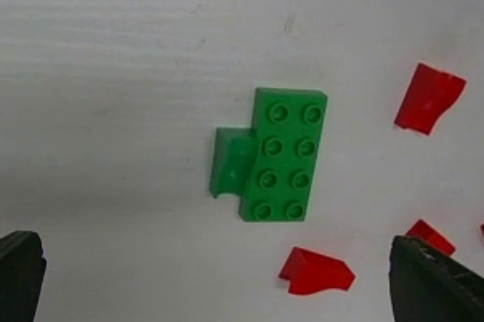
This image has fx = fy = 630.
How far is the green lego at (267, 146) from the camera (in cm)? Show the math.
Physical size ≈ 6.4 cm
Edge pixels: (258, 220), (275, 88)
Apparent size = √((275 - 258)² + (220 - 88)²) = 133 px
Depth = focal length · physical size / apparent size = 630 · 6.4 / 133 = 30.3 cm
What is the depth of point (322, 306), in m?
0.34
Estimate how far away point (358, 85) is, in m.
0.30
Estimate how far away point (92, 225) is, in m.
0.29
